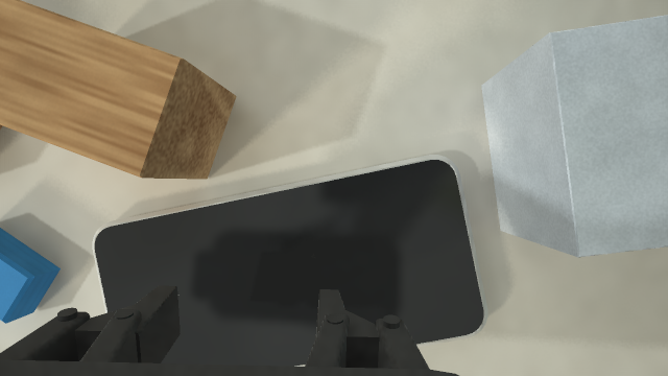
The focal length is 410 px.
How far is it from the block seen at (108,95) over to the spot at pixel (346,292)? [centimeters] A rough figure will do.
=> 10 centimeters
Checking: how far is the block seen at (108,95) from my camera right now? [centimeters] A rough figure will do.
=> 11 centimeters
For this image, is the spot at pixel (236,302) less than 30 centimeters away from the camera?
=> yes
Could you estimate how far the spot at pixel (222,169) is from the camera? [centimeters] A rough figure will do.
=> 16 centimeters
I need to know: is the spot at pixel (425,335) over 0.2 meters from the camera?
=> no
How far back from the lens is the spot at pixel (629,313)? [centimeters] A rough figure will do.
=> 16 centimeters
